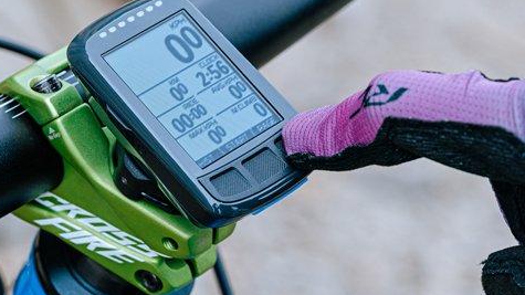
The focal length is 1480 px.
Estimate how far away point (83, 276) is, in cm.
47.3
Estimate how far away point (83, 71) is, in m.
0.426
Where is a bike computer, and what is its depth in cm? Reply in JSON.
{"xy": [187, 106], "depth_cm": 42.9}
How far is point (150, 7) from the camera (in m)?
0.452
